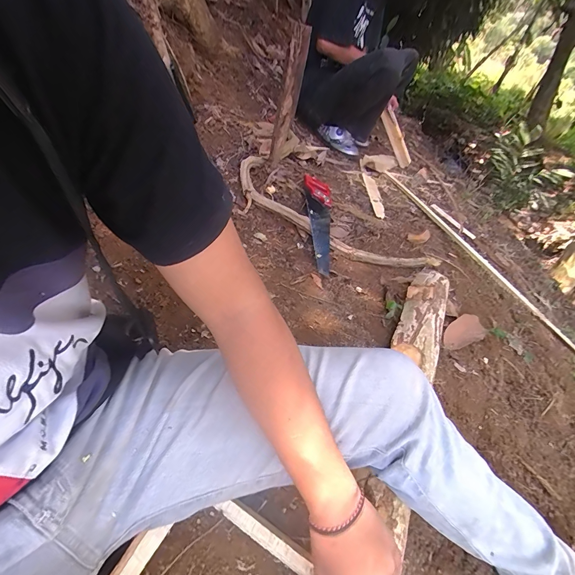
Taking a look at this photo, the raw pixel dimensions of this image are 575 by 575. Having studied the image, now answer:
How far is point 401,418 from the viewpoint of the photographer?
1.178 feet

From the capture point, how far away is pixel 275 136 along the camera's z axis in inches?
40.46

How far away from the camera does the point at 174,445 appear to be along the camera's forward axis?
31.7cm

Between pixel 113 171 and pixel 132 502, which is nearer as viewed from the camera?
pixel 113 171

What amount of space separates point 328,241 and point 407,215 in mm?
395

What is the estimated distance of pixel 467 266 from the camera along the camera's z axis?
1.034m

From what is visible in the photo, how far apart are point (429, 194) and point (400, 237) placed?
1.627 ft

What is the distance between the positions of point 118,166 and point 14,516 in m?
0.255

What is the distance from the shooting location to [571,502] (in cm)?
63.4

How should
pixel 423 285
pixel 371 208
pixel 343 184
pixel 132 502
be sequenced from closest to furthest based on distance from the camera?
pixel 132 502
pixel 423 285
pixel 371 208
pixel 343 184

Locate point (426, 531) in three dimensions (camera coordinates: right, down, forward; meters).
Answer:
(0.199, 0.349, 0.465)

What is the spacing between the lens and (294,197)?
103.9 centimetres

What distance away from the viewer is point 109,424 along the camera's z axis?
30.3 cm

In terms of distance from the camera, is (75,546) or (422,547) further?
(422,547)

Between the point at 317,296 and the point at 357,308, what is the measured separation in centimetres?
9.5

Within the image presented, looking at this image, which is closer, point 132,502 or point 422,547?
point 132,502

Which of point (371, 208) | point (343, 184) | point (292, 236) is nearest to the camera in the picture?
point (292, 236)

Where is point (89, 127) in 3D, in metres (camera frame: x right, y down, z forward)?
(-0.116, -0.093, 0.190)

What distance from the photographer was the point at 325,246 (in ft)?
2.956

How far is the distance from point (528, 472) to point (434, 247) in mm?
613

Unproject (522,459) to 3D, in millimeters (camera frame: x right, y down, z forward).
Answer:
(428, 314, 592)

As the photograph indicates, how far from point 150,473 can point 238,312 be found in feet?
0.579

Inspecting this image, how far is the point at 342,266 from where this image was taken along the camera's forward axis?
2.845 ft
